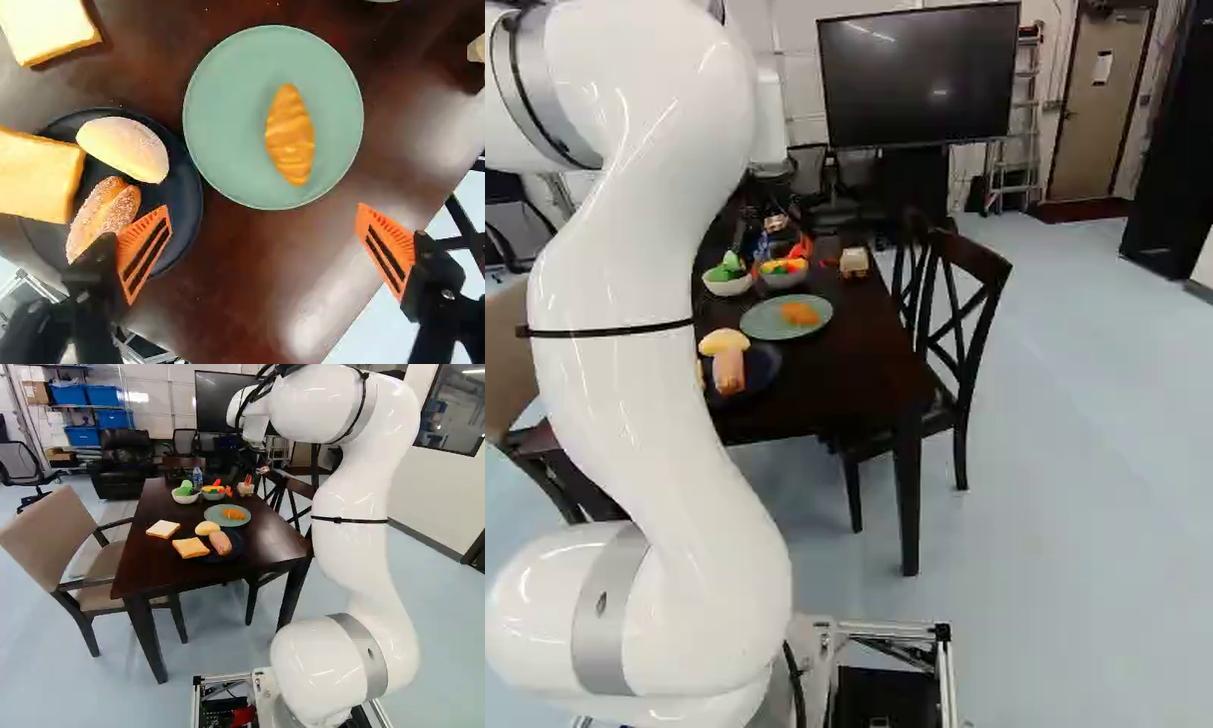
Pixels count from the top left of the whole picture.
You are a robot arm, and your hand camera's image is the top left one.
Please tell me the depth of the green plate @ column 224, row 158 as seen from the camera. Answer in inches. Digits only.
13.2
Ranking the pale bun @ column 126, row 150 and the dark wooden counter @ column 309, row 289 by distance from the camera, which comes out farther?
dark wooden counter
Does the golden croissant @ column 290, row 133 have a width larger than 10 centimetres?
No.
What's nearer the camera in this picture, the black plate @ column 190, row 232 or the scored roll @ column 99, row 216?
scored roll
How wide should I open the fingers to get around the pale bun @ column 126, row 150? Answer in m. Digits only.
0.063
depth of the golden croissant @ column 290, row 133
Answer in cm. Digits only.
31.7
